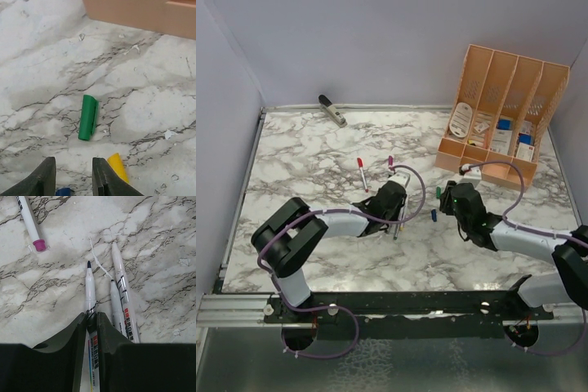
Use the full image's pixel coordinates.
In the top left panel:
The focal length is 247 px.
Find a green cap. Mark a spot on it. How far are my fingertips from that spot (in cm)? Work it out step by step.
Where the fingertips would meet: pixel (74, 162), depth ~ 14.9 cm
Green cap: pixel (87, 118), depth ~ 22.4 cm
Forward = object depth - fingertip depth = 22.4 - 14.9 = 7.5 cm
Right of the fingertips ~ 0.9 cm
Down from the fingertips ~ -3.1 cm
Straight-line distance = sqrt(forward**2 + right**2 + down**2) = sqrt(7.5**2 + 0.9**2 + (-3.1)**2) = 8.2 cm
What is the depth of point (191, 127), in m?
0.210
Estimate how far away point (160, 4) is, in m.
0.199
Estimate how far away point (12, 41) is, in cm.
27.5
